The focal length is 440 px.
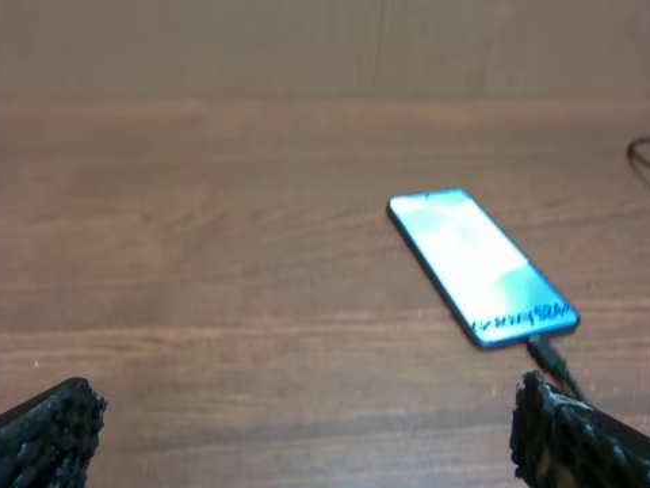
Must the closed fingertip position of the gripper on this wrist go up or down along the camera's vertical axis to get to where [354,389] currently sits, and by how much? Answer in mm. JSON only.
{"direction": "down", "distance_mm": 47}

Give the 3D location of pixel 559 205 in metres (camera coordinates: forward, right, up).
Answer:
(0.404, 0.213, 0.035)

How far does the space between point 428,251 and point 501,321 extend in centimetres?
7.5

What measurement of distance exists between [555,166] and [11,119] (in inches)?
23.92

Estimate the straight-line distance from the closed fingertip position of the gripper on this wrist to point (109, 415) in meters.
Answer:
0.180

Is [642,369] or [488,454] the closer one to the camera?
[488,454]

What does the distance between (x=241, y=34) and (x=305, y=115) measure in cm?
12.3

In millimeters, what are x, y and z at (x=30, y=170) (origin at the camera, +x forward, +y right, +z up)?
(410, -283, 71)

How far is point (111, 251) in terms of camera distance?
326mm

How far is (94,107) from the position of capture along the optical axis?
1.732 feet

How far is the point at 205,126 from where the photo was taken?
500 mm

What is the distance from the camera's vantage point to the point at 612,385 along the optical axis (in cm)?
25.7

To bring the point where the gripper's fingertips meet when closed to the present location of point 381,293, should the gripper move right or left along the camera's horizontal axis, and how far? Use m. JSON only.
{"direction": "right", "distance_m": 0.043}

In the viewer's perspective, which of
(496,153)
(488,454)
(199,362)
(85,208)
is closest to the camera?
(488,454)

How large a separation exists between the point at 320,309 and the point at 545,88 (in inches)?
20.27

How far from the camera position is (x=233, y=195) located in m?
0.392

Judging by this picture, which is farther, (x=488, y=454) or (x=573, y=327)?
(x=573, y=327)

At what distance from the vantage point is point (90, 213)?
1.184 ft

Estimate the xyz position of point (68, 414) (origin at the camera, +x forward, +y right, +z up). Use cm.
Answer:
(8.2, -4.9, -3.3)

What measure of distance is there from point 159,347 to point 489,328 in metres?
0.203

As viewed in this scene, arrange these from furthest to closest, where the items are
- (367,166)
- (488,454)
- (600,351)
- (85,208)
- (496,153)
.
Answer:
(496,153)
(367,166)
(85,208)
(600,351)
(488,454)

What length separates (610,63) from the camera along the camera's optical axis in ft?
1.978

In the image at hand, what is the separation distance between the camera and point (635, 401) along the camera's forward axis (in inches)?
9.82

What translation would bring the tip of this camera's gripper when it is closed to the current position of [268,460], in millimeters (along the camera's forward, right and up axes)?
(118, -24, -72)

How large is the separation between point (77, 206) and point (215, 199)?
0.117 m

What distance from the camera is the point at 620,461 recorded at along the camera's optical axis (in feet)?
0.219
